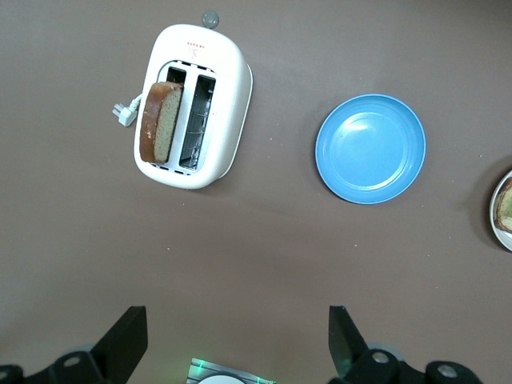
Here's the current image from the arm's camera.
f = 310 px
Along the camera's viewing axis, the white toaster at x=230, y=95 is 42.0cm out.
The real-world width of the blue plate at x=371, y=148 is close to 19.8cm.
